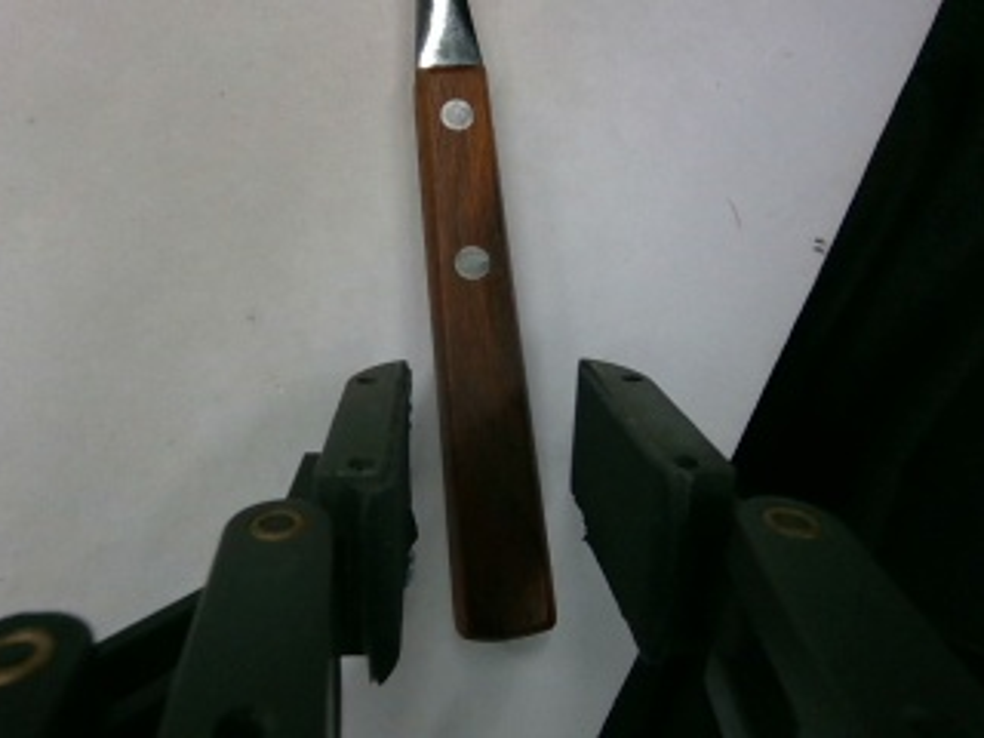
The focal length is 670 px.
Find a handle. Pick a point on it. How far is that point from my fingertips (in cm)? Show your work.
Where the fingertips would meet: at (496, 414), depth ≈ 11.4 cm
Handle: at (475, 355), depth ≈ 11.1 cm
Forward = object depth - fingertip depth = 11.1 - 11.4 = -0.3 cm
Right of the fingertips ≈ -0.4 cm
Down from the fingertips ≈ -1.0 cm
Straight-line distance = √(forward² + right² + down²) = √((-0.3)² + (-0.4)² + (-1.0)²) = 1.1 cm
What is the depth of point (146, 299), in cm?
12.0
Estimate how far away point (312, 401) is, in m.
0.119
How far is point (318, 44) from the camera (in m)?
0.128
